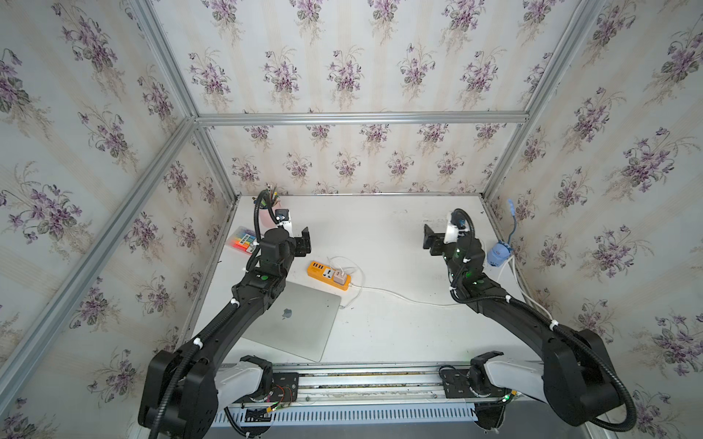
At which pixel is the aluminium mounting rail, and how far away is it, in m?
(279, 385), 0.734 m
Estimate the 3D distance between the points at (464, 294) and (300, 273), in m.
0.564
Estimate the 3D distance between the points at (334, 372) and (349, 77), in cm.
92.5
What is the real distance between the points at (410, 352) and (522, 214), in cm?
68.9
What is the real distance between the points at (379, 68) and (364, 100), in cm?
11.3
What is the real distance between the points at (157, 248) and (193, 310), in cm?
26.8
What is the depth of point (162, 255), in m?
0.807
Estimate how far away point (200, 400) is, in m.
0.395
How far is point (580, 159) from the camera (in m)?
0.794
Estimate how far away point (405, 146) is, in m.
1.093
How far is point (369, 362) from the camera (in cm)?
79.0
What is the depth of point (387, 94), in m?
0.938
